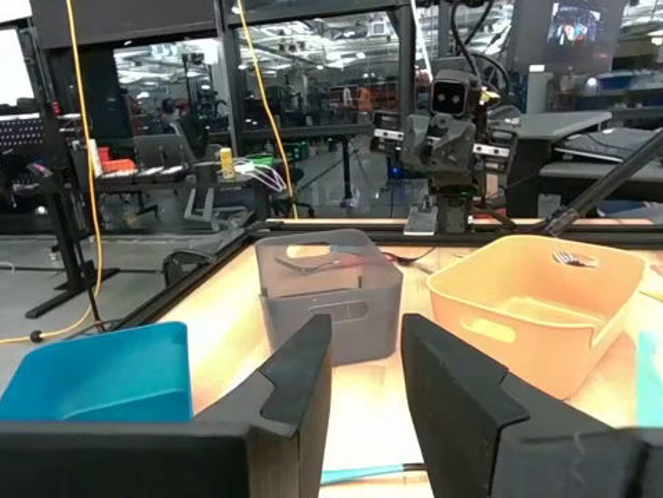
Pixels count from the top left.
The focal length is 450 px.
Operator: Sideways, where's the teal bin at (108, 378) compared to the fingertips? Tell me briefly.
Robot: 20.1 centimetres left to line up with the teal bin at (108, 378).
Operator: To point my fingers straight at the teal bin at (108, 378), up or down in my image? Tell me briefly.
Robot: Down from the camera's view.
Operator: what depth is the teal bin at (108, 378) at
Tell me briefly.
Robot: 39.3 centimetres from the camera.
